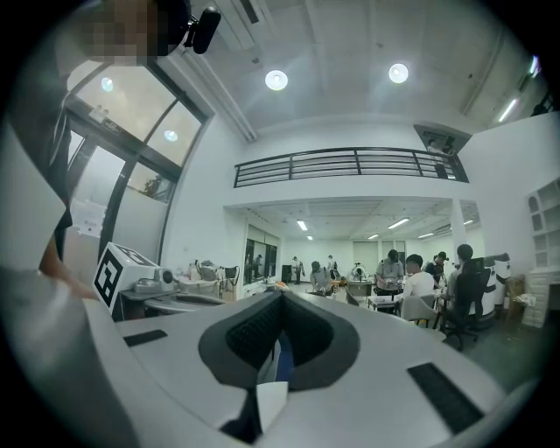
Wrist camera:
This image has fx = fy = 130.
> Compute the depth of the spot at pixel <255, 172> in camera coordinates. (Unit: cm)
358 cm
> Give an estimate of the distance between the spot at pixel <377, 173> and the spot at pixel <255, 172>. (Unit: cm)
318 cm
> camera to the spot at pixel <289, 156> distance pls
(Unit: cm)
335 cm
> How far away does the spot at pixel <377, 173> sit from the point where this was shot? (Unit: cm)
261 cm
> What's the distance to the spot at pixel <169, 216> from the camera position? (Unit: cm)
223 cm
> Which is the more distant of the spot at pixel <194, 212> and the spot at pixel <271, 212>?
the spot at pixel <271, 212>
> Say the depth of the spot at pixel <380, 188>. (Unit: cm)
232 cm
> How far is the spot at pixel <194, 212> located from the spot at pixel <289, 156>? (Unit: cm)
276 cm
